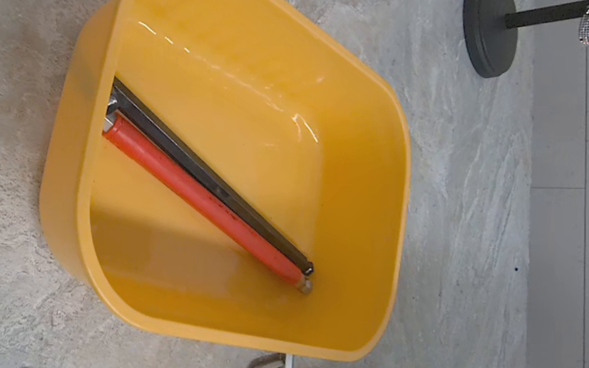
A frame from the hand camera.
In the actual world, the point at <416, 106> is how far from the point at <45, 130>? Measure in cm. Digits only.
39.4
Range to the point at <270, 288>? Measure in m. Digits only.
0.339
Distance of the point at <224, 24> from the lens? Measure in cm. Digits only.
26.6
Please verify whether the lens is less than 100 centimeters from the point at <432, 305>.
yes
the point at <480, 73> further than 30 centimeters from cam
yes
